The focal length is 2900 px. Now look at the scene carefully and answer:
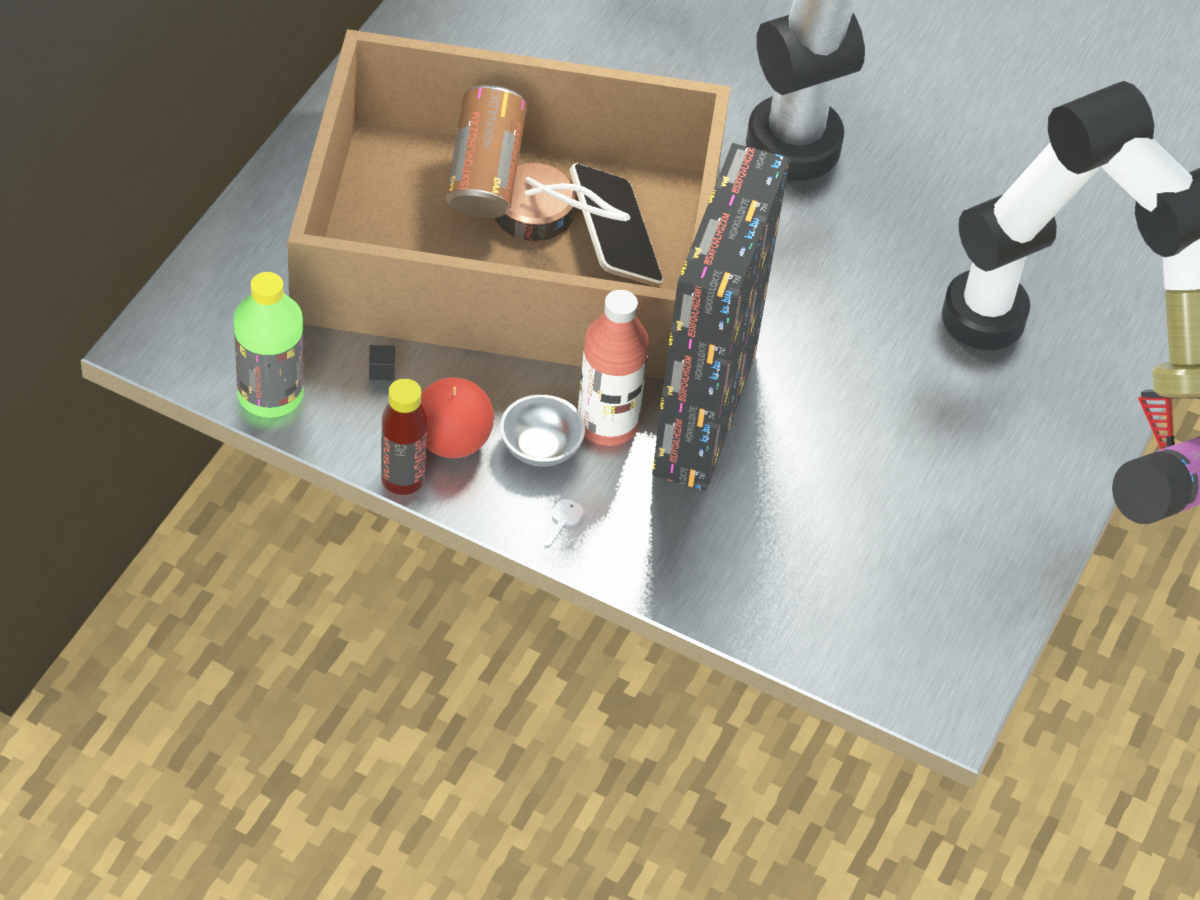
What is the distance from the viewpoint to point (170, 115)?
10.484ft

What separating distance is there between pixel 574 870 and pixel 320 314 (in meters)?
0.85

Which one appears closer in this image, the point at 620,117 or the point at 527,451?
the point at 527,451

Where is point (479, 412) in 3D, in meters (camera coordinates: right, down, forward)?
(-0.115, -0.036, 2.767)

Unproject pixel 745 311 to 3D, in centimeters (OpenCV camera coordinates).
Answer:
(13.5, -12.8, 268.4)

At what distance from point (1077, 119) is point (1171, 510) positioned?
1.189 feet

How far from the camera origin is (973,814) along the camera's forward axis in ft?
11.45

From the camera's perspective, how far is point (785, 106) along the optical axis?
3.02 m

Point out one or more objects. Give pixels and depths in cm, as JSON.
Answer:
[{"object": "key", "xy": [565, 517], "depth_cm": 277.1}, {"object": "can", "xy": [486, 151], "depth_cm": 292.2}]

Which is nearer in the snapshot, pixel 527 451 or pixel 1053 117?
pixel 1053 117

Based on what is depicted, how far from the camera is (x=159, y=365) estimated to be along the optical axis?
2855 millimetres

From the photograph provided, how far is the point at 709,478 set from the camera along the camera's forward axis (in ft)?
9.18

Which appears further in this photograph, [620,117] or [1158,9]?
[1158,9]

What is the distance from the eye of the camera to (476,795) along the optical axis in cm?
345.9

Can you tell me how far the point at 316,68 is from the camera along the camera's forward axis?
352.5cm

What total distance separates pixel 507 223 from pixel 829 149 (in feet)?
1.17

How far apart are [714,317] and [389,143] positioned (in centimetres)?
59.0

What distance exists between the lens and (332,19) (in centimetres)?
350.7
